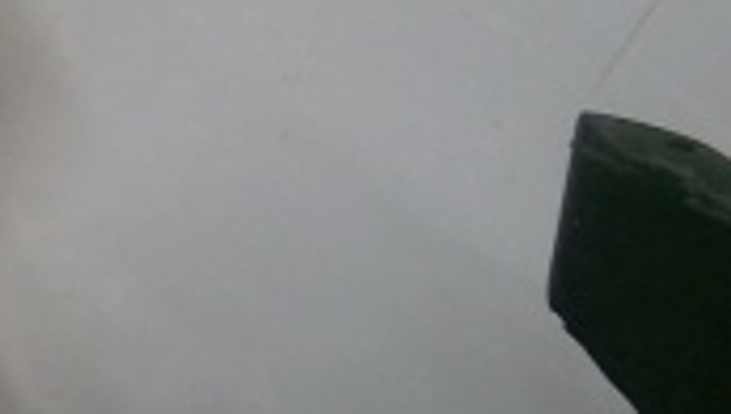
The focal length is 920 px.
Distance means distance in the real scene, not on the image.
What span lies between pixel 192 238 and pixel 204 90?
0.129 feet

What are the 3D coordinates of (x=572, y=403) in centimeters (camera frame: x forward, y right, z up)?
(14.9, 3.0, -2.9)

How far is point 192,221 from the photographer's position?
0.550 ft

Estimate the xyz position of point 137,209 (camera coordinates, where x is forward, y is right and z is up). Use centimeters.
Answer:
(16.9, -4.3, -0.1)

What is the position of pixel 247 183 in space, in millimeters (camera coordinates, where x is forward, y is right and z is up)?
(174, -23, 4)

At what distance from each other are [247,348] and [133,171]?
1.81 inches

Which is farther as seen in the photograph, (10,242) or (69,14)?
(69,14)

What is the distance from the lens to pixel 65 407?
14.3 cm

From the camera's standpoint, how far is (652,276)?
93mm

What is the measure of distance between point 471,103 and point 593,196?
0.092 m

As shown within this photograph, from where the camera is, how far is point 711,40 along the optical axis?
8.01 inches

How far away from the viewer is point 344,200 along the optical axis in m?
0.173

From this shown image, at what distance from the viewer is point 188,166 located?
0.580 feet

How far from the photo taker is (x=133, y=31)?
20.2 cm

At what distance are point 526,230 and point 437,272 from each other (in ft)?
0.060

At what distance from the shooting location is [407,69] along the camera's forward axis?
19.6 centimetres

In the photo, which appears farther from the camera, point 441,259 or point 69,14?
point 69,14

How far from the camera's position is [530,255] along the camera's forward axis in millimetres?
167

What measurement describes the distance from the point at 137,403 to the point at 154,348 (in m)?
0.010

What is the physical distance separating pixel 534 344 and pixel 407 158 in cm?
4.3
